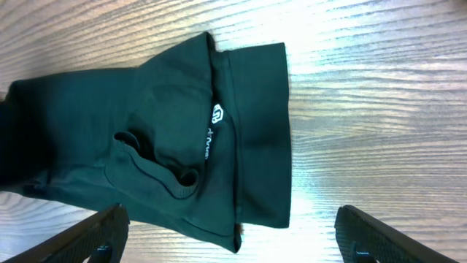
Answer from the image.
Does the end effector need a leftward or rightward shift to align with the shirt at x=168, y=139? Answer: I'd say left.
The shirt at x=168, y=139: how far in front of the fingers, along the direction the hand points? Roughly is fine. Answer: It's 5 inches.
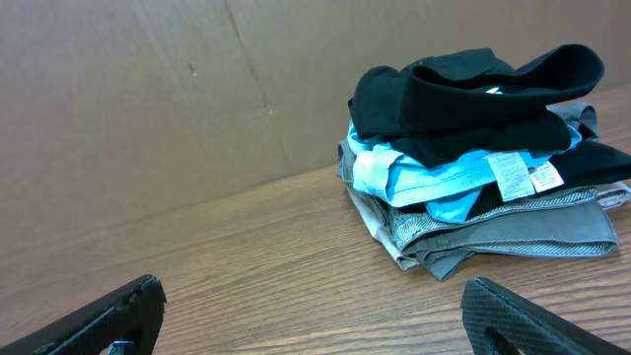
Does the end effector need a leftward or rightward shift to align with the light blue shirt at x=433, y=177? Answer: I'd say right.
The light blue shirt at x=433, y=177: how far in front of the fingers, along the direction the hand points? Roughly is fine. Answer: It's 8 inches.
